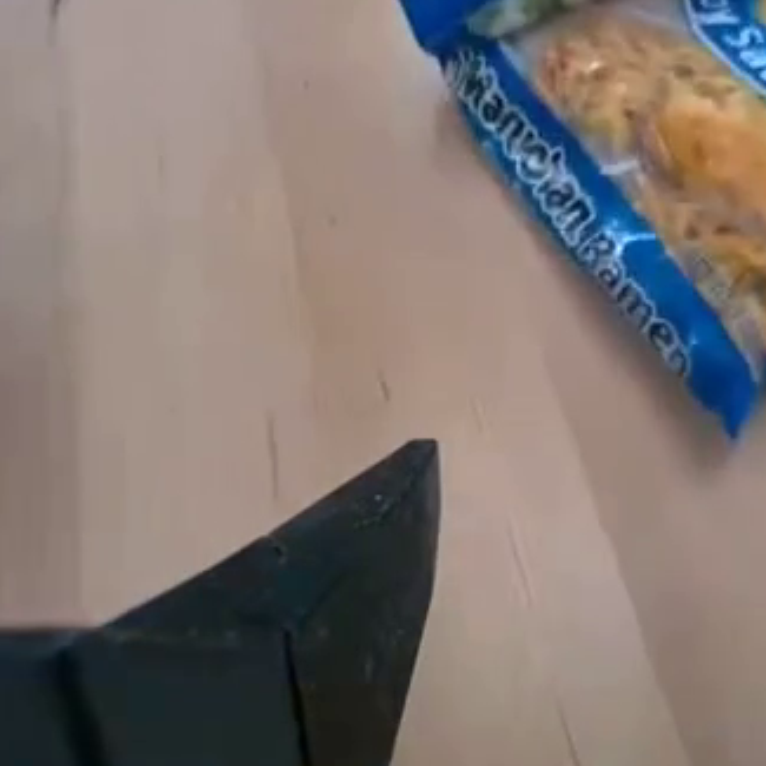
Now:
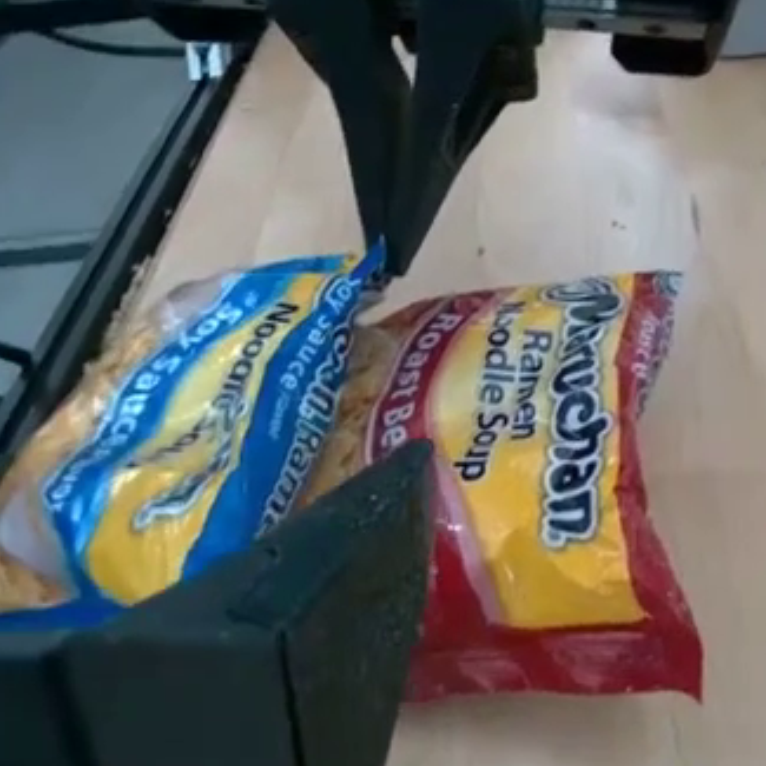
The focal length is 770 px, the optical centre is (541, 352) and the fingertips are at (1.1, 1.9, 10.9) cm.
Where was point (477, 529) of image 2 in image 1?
out of view
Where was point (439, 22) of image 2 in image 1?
out of view
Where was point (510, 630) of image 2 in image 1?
out of view
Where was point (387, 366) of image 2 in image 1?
out of view
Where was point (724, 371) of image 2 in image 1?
[31, 220]
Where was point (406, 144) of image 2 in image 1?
out of view
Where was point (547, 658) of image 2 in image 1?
out of view
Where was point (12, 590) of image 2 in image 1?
out of view
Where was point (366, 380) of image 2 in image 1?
out of view
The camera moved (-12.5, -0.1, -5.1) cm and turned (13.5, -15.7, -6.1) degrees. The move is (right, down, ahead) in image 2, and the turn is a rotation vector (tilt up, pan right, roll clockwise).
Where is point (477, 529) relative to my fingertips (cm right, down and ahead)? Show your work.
Same point in image 1: out of view, so can't triangulate
Estimated depth ≈ 17.1 cm
Right of the camera = (x − centre x) × depth / focal length = (477 − 541) × 17.1 / 770 = -1.4 cm
Down from the camera = (y − centre y) × depth / focal length = (529 − 352) × 17.1 / 770 = 3.9 cm
From the fingertips = (right, down, depth) − fingertips = (-1.4, 3.9, 17.1) − (1.1, 1.9, 10.9) = (-2.5, 2.0, 6.2) cm
Between the fingers? no
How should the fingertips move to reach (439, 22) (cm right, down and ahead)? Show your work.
Same point in image 1: out of view, so can't triangulate
Estimated depth ≈ 20.3 cm
Right of the camera = (x − centre x) × depth / focal length = (439 − 541) × 20.3 / 770 = -2.7 cm
Down from the camera = (y − centre y) × depth / focal length = (22 − 352) × 20.3 / 770 = -8.7 cm
From the fingertips = (right, down, depth) − fingertips = (-2.7, -8.7, 20.3) − (1.1, 1.9, 10.9) = (-3.8, -10.6, 9.4) cm
Between the fingers? no
